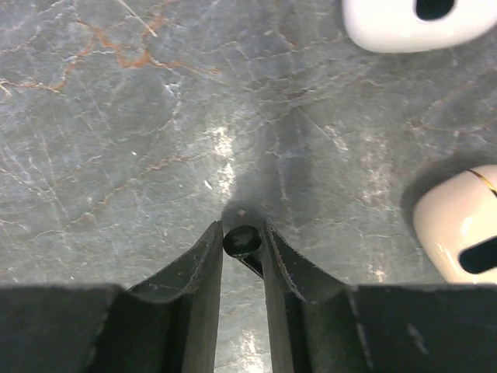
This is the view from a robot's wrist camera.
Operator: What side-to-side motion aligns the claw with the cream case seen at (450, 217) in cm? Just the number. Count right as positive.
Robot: +8.0
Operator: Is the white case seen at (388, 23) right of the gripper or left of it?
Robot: right
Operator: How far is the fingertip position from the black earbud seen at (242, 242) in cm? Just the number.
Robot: 0.6
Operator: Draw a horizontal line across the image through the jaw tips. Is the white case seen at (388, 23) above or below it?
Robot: above
